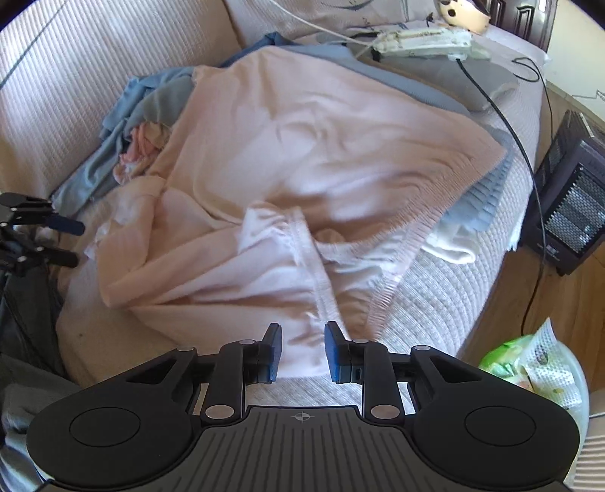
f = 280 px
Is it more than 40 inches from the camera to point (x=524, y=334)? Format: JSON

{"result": false}

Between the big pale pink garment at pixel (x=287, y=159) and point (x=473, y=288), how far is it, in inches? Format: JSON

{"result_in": 8.5}

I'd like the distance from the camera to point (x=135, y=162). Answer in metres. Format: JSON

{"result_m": 0.350}

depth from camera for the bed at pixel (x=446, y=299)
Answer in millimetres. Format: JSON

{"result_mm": 225}

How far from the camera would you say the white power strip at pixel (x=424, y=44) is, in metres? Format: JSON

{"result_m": 0.343}

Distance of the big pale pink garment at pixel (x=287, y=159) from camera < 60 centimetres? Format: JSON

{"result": true}

